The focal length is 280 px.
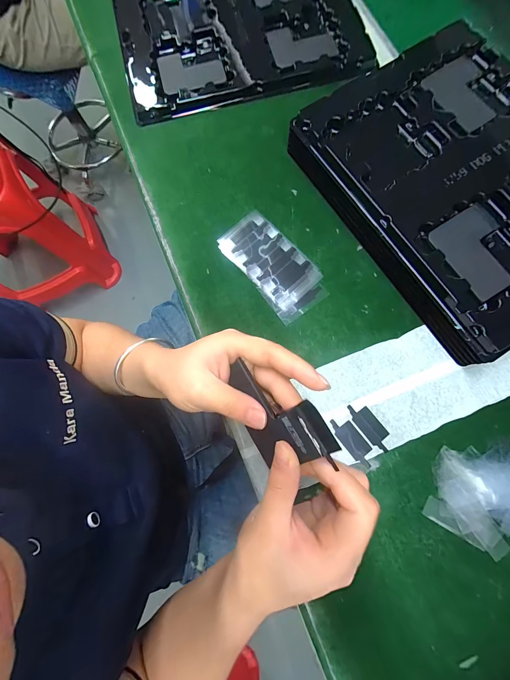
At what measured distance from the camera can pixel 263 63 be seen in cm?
33.1

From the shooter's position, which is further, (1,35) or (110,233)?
(110,233)

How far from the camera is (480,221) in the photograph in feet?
0.837

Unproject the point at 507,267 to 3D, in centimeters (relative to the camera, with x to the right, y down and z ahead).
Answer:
(22.3, -6.4, 24.8)

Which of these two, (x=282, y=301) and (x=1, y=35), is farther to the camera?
(x=1, y=35)

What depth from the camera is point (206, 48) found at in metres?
0.348

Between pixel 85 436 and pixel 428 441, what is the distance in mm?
305

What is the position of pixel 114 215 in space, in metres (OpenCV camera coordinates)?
(-0.640, -0.568, 1.278)

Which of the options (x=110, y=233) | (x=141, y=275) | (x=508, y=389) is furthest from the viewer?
(x=141, y=275)

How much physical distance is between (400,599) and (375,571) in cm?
2.6

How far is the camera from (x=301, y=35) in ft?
1.146

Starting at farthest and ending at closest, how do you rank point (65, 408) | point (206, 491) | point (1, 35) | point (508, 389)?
point (1, 35) > point (206, 491) > point (508, 389) > point (65, 408)

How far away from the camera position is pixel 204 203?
0.314 metres

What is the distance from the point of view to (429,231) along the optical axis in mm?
253

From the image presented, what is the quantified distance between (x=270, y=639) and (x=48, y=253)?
1.694m

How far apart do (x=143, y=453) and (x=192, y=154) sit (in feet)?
1.131

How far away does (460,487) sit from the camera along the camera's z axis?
0.244m

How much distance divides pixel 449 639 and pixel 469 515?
0.309ft

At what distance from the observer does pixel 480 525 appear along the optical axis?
237 mm

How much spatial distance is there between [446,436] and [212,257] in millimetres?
282

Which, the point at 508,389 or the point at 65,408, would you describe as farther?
the point at 508,389

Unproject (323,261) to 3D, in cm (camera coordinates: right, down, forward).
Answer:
(7.2, -8.2, 29.3)

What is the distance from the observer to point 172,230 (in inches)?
12.05
